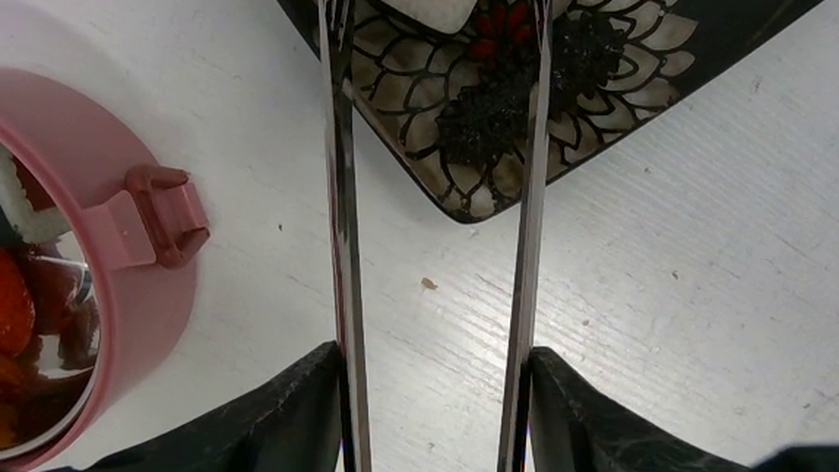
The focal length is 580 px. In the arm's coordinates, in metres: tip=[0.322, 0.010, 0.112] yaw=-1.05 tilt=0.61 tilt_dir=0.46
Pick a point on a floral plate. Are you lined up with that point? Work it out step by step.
Floral plate: pixel (658, 13)
Going straight down, the gripper lands at: (437, 268)
Offset right in the picture ≈ 0.081 m
Offset up in the picture ≈ 0.097 m
Picture right, in the arm's axes = (cos(yaw), sin(yaw)) = (cos(-1.05), sin(-1.05)) = (0.498, -0.867)
Picture up, in the arm's axes = (-sin(yaw), cos(yaw)) = (0.867, 0.498)
Move = offset right × picture right + offset up × picture up = 0.081 × (0.498, -0.867) + 0.097 × (0.867, 0.498) = (0.124, -0.022) m
Target = tip + move = (0.322, 0.010) + (0.124, -0.022) = (0.446, -0.012) m
Length of the move = √(0.124² + (-0.022)²) = 0.126 m
Lined up (within 0.02 m)? 0.126 ≥ 0.02, so no
